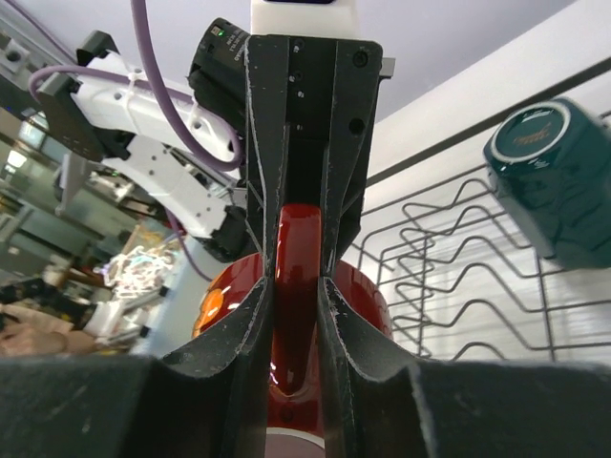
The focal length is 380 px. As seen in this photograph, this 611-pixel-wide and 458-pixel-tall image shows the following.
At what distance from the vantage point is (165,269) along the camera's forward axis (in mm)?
2256

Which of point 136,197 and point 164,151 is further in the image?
point 136,197

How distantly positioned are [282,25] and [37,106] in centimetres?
83.8

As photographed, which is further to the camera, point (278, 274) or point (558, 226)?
point (558, 226)

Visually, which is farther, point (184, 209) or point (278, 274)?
point (184, 209)

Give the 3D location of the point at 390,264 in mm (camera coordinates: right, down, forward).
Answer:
(104, 40, 454)

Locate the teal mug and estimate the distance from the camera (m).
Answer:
(558, 176), 0.225 m

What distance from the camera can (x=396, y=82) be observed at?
68.4cm

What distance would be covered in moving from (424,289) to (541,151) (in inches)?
7.92

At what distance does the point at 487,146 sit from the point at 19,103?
0.911 meters

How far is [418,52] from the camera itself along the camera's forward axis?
0.635 m

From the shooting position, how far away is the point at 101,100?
1.188 ft

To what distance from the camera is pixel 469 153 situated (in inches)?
18.20

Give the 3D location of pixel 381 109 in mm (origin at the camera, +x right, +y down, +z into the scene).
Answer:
(150, -242, 735)

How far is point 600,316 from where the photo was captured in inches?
10.44

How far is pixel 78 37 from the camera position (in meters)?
0.758

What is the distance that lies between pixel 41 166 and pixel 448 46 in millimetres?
4492

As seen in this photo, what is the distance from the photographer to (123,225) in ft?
14.030
